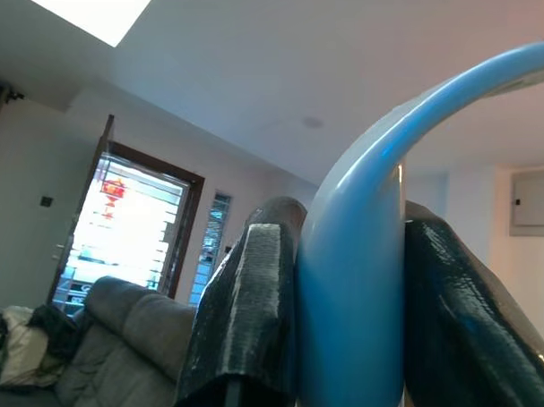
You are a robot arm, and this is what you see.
Estimate depth: the point at (324, 383). Give it in cm. Answer in JSON.
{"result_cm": 6.3}

Quick sanity check: the point at (492, 65) more than 13 cm out from the camera? Answer in JSON.
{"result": false}

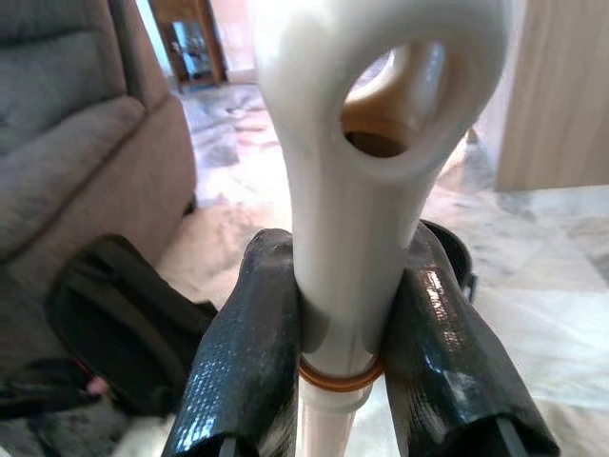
Estimate depth: the point at (290, 52). Give it in cm. Answer in JSON.
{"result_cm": 6.0}

Quick sanity check: the point at (543, 42) more than 200 cm out from the camera? Answer in JSON.
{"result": false}

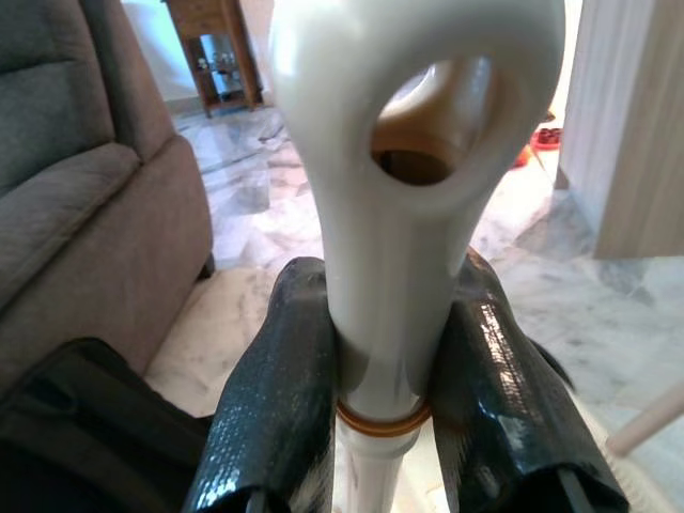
Estimate depth: the point at (327, 59). Give it in cm. Answer in JSON.
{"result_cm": 5.8}

Quick sanity check: the point at (662, 237) more than 70 cm out from the camera? Answer in JSON.
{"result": true}

